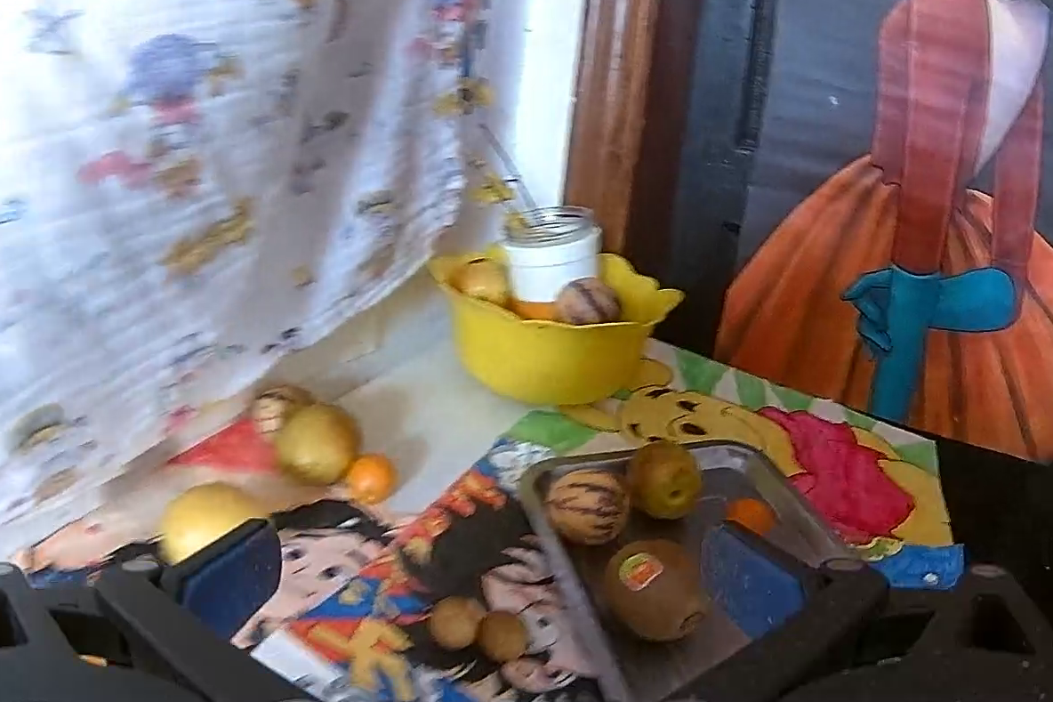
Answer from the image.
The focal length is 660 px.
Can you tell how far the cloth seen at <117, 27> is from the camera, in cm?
It's 23.2 centimetres away.
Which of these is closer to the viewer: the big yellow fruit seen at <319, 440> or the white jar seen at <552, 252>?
The nearer one is the big yellow fruit.
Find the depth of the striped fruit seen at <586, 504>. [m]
Close to 0.392 metres.
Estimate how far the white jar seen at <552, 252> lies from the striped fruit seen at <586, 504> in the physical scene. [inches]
It's about 8.5 inches.
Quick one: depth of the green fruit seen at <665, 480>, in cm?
About 41.2 centimetres from the camera.
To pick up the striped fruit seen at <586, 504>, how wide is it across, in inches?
Just about 2.0 inches.
